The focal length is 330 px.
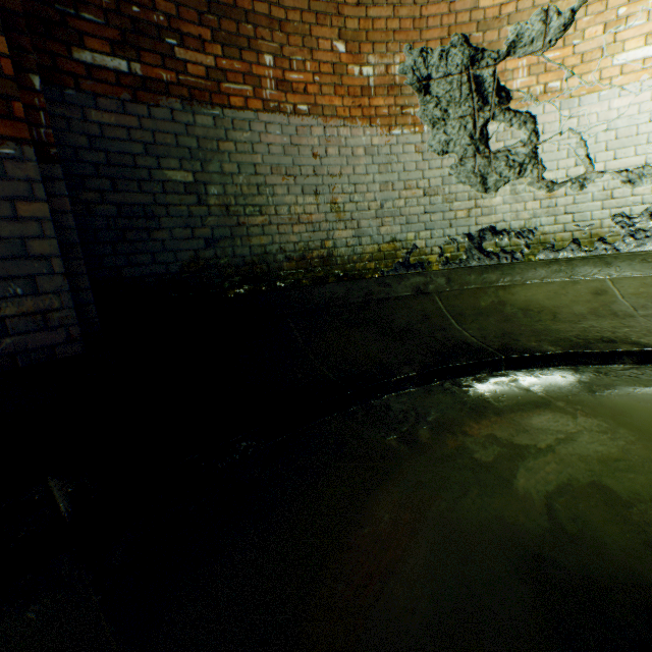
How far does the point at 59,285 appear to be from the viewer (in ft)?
5.74

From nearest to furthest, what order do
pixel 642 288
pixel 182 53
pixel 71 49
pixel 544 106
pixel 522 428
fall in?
pixel 522 428 < pixel 71 49 < pixel 182 53 < pixel 642 288 < pixel 544 106

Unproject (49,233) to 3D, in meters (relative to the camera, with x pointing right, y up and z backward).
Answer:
(-1.45, 0.48, -1.71)

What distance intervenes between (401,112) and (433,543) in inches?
151

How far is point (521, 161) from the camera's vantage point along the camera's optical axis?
3.49 meters

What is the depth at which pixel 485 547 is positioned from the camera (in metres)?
1.05

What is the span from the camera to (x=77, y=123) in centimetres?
228

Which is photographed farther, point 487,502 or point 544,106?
point 544,106

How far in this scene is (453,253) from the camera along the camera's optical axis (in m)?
3.78

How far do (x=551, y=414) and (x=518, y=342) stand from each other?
99 centimetres

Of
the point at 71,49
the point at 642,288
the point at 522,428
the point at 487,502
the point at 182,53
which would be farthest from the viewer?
the point at 642,288

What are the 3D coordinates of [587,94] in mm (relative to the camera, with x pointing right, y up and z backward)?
(2564, 2274, -3199)

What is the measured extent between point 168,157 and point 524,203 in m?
3.57

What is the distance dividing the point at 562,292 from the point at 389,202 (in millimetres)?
2025

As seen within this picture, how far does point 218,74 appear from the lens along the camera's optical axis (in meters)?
2.80

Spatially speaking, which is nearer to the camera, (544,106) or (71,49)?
(71,49)

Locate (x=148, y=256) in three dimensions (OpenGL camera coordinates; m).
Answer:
(-1.44, 0.57, -2.65)

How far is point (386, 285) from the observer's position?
145 inches

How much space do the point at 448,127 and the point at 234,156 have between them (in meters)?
2.29

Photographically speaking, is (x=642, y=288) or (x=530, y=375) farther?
(x=642, y=288)

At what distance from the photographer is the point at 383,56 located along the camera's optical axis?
10.8ft

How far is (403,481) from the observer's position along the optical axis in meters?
1.39

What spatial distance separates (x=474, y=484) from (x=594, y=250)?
3.42 meters
